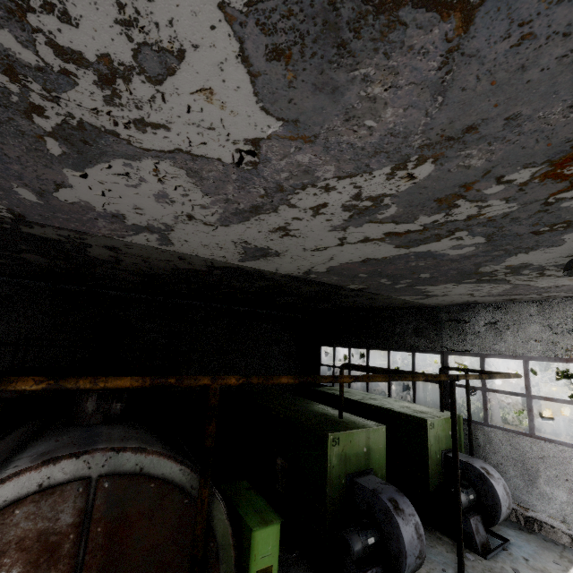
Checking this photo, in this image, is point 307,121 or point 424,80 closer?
point 424,80

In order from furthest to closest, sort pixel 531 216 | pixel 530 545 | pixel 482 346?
1. pixel 482 346
2. pixel 530 545
3. pixel 531 216

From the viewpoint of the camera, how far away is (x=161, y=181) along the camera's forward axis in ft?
11.7

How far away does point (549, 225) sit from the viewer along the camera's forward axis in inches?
161

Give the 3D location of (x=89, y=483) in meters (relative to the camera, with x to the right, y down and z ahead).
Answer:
(-2.14, 2.15, 3.11)

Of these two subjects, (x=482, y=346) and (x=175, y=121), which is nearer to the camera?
(x=175, y=121)

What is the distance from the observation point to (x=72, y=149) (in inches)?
121

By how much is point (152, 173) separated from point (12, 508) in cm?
369

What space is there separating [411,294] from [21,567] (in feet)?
32.7

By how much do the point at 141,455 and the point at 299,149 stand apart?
387cm

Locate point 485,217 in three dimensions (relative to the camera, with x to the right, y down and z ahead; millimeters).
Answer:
(2764, -963, 3975)

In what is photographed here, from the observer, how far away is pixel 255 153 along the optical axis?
2936mm

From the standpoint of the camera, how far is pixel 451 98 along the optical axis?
2162 mm

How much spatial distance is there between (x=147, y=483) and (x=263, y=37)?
14.5 ft

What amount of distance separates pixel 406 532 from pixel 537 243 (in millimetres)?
5966

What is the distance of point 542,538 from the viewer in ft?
26.9

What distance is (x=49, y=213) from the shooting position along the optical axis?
189 inches

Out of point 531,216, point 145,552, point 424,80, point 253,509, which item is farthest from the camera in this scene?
point 253,509

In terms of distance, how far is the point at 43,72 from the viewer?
7.09ft

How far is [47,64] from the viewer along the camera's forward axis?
2086 mm

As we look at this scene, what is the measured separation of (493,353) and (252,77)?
11.7 m

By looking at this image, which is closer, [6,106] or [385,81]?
[385,81]

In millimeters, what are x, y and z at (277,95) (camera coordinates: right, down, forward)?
(-66, -1486, 2227)
